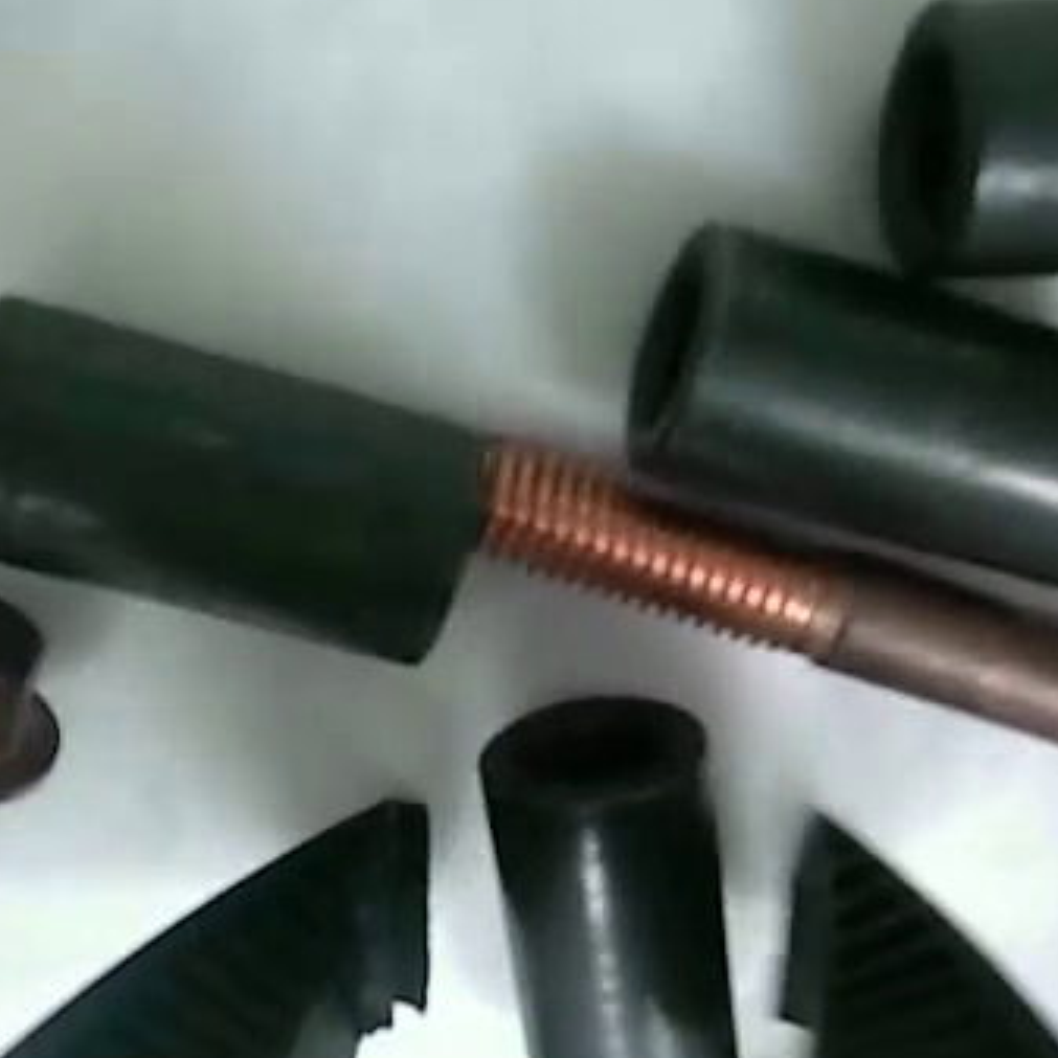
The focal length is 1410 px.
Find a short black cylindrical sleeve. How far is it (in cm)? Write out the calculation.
Position in the image: (610, 984)
Edges: (508, 944), (723, 916)
Apparent size = √((723 - 508)² + (944 - 916)²) = 217 px
Actual size ≈ 1.7 cm
Distance from the camera = focal length · actual size / apparent size = 1410 · 1.7 / 217 = 11.0 cm
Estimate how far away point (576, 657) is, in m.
0.12
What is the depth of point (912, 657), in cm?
10.6
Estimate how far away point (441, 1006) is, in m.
0.13
